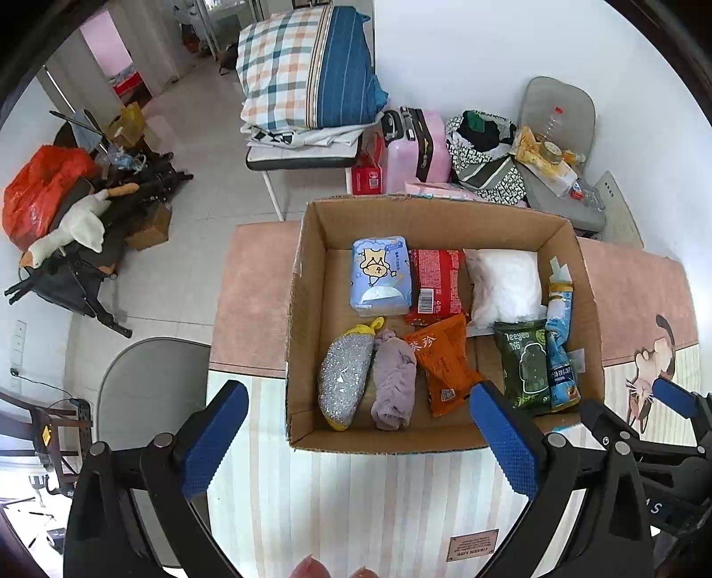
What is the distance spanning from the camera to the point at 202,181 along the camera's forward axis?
1508mm

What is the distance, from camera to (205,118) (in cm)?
181.7

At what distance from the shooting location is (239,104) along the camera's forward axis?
6.041 ft

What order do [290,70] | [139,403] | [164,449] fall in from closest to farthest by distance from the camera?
[164,449], [139,403], [290,70]

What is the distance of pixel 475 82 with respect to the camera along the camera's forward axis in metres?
0.772

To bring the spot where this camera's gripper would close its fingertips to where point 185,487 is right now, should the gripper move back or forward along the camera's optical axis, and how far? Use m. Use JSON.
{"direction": "back", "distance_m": 0.074}

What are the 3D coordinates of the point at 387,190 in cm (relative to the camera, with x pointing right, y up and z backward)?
(11.2, 45.1, -105.5)

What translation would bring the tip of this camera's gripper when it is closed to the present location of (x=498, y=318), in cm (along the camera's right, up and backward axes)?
(16.3, 1.5, -16.4)

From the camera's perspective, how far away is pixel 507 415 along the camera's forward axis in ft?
0.283

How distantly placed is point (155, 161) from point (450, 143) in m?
1.921

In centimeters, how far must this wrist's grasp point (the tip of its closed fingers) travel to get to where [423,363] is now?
18.0

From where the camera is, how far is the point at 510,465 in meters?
0.075

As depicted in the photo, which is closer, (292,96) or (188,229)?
(292,96)

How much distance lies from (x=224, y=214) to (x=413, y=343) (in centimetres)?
148.4

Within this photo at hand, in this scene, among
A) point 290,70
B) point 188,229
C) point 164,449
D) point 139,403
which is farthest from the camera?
point 188,229

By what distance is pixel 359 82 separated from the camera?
0.780 m

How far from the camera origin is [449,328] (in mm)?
303

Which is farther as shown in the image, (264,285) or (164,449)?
(264,285)

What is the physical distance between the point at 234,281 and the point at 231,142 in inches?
72.87

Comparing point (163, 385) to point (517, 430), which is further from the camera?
point (163, 385)

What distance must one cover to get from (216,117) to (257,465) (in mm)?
2662

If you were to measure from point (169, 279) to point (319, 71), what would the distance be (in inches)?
50.34

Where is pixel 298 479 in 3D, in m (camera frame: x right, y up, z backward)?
(-0.088, -0.253, -0.323)

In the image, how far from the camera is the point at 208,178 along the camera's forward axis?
4.960 ft

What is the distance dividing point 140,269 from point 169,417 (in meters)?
1.518

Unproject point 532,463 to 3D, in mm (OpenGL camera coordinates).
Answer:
(54, -51, -62)

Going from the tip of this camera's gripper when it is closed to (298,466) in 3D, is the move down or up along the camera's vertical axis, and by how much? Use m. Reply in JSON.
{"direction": "down", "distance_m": 0.197}
